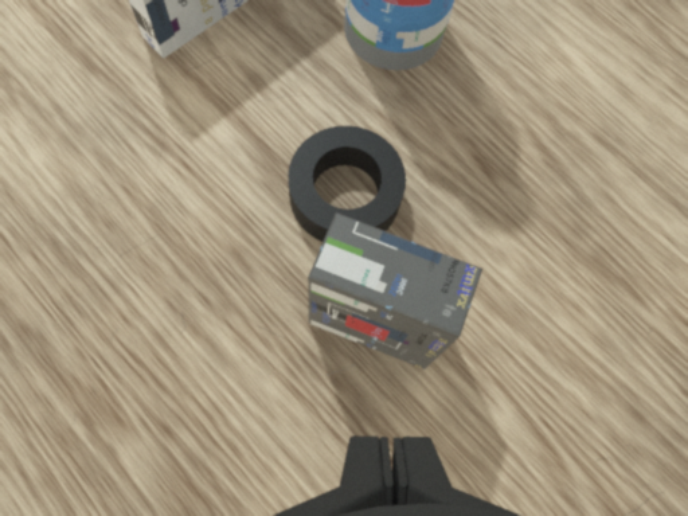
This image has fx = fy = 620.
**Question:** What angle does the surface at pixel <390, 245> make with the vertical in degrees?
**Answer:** Roughly 90°.

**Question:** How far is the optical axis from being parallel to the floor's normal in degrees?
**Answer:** Roughly 19°.

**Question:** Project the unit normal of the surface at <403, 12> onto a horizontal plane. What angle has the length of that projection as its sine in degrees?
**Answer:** Roughly 90°.

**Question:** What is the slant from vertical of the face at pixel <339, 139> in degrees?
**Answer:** Roughly 89°.

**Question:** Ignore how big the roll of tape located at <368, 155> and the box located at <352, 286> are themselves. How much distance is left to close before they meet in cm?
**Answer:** Roughly 1.4 cm.

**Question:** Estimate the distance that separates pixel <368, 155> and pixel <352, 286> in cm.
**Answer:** Roughly 9.8 cm.

